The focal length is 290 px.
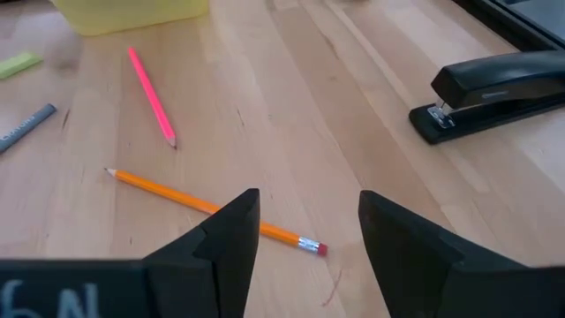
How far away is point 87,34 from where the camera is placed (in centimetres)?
35.7

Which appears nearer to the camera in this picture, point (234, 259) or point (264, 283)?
point (234, 259)

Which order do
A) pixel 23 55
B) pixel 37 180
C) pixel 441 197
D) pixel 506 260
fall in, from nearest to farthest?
pixel 506 260 < pixel 441 197 < pixel 37 180 < pixel 23 55

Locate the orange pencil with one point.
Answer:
(212, 208)

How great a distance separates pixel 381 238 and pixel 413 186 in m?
0.147

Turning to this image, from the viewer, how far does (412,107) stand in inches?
10.47

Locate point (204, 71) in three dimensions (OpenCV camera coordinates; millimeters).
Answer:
(-85, -93, 309)

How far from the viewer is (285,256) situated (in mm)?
189

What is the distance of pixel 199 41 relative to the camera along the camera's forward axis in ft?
1.128

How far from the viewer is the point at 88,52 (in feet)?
1.115

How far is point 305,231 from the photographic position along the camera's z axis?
7.83 inches

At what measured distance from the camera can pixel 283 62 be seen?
0.314 m

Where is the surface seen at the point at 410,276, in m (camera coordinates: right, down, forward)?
(0.032, 0.030, 0.072)

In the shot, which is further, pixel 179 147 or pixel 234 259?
pixel 179 147

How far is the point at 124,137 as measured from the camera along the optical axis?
0.257m

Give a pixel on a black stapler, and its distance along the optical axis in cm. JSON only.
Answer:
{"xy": [494, 93], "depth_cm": 21.0}

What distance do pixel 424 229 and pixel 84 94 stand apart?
33.9 centimetres

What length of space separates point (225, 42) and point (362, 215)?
11.89 inches

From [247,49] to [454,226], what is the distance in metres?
0.272
